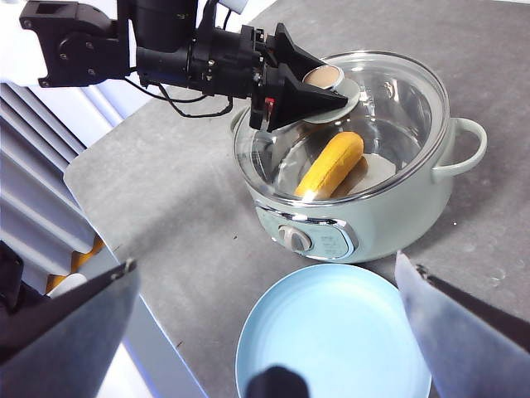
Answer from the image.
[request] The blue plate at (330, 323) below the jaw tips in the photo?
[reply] Yes.
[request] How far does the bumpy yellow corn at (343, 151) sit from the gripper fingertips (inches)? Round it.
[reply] 14 inches.
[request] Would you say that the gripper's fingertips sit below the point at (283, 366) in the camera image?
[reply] No.
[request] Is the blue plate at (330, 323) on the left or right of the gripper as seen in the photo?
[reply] Right.
